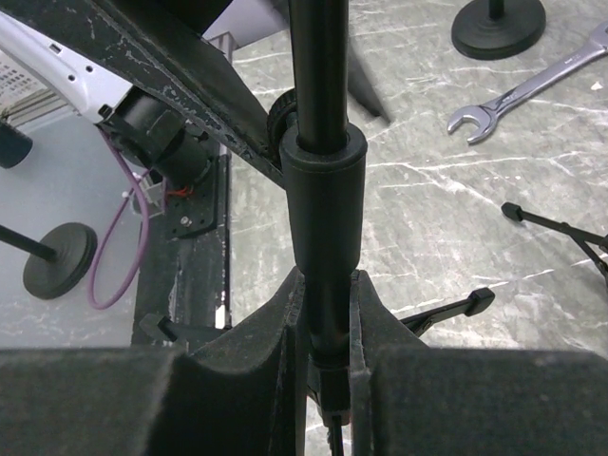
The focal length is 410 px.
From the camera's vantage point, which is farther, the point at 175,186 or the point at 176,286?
the point at 175,186

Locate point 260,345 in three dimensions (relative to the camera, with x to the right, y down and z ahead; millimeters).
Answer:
(-8, 23, 81)

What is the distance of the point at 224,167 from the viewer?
55.7cm

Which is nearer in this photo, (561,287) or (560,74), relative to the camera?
(561,287)

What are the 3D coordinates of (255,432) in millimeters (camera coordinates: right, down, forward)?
(-7, 29, 59)

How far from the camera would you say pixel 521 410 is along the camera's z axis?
29 mm

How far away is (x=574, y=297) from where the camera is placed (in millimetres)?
318

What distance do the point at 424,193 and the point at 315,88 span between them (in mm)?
368

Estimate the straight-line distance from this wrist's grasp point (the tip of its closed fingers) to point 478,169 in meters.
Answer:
0.321

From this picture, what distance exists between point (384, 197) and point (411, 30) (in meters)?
0.268

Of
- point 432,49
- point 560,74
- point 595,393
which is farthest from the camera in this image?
point 432,49

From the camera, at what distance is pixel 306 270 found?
0.366 ft

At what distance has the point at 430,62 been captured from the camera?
508mm

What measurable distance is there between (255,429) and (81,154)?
764 mm

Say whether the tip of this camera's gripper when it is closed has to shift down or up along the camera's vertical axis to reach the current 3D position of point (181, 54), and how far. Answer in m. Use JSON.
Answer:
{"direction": "up", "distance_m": 0.063}

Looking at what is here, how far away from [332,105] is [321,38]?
0.51 inches

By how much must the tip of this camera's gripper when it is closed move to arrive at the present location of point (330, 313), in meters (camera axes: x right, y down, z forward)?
(-0.003, 0.006, -0.031)

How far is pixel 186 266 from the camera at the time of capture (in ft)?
1.656

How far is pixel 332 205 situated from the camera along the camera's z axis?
92 millimetres

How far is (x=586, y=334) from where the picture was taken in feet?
0.991

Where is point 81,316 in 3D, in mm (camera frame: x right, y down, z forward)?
(-271, 109, 536)

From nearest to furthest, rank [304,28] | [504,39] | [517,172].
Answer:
1. [304,28]
2. [517,172]
3. [504,39]

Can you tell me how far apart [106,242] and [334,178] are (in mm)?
564

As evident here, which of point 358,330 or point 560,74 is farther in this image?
point 560,74

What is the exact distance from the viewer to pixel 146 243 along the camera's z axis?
54.6 centimetres

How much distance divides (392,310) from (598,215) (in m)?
0.203

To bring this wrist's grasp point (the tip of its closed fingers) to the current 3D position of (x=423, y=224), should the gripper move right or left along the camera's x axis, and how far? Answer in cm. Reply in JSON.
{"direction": "right", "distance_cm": 11.0}
